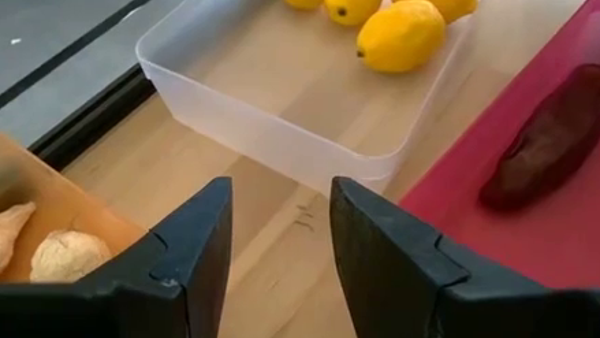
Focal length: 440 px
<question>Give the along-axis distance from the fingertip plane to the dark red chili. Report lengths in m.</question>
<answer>0.143</answer>
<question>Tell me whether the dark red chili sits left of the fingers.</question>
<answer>no</answer>
